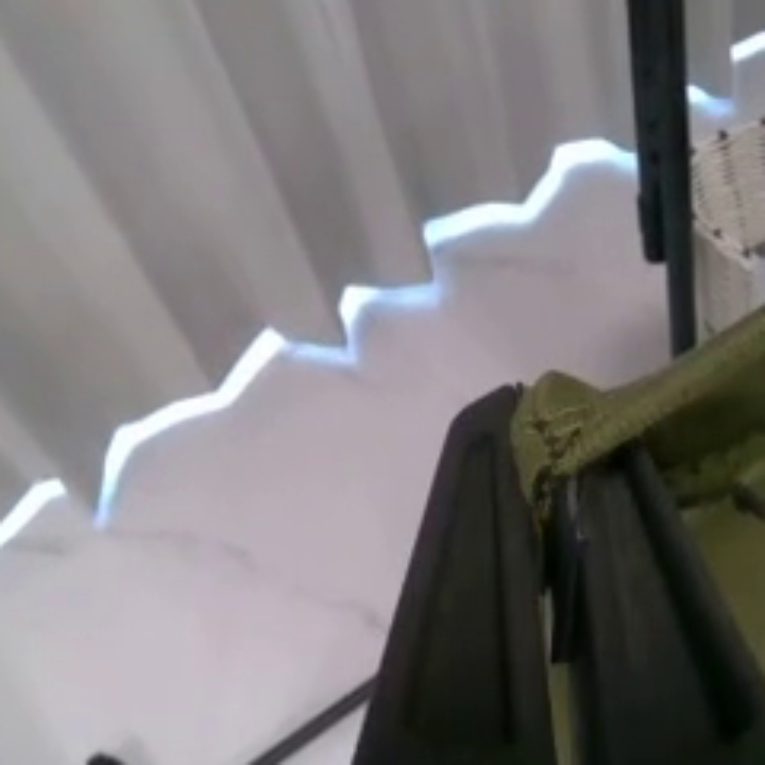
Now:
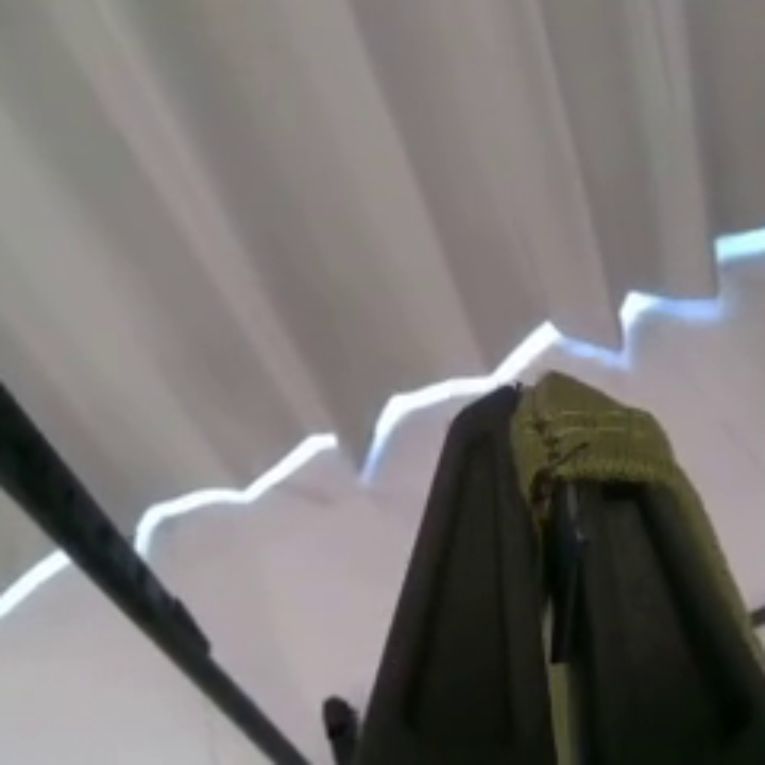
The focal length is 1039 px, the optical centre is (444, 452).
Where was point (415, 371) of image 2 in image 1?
[137, 397]
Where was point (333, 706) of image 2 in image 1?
[98, 764]
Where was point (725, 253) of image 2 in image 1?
[433, 236]
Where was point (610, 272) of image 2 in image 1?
[320, 268]
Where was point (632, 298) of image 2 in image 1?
[350, 292]
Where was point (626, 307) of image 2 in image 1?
[345, 302]
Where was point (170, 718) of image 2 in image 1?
out of view
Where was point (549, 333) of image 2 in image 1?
[272, 339]
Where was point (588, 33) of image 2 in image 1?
[252, 24]
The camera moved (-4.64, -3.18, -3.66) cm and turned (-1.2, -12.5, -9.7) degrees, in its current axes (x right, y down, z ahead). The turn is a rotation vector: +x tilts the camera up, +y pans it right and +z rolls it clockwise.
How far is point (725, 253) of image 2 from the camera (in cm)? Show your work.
In image 1: (433, 236)
Lens distortion: small
With the camera's turn undone = (433, 236) rotated by (1.2, 12.5, 9.7) degrees = (702, 228)
Shift in y = 228 - 253 = -25 px
Pixels from centre = 228 - 452 = -224 px
Depth = (focal length * move down - pixels from centre * move ahead) / shift = (1039 * (-3.18) - (-224) * (-3.66)) / (-25) = (-3304.02 - 819.84) / (-25) = -4123.86 / (-25) = 165.0 cm
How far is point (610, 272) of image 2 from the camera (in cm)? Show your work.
In image 1: (320, 268)
Lens distortion: small
With the camera's turn undone = (320, 268) rotated by (1.2, 12.5, 9.7) degrees = (581, 246)
Shift in x = 581 - 610 = -29 px
Pixels from centre = 581 - 444 = 137 px
Depth = (focal length * move right - pixels from centre * move ahead) / shift = (1039 * (-4.64) - 137 * (-3.66)) / (-29) = (-4820.96 - (-501.42)) / (-29) = -4319.54 / (-29) = 148.9 cm
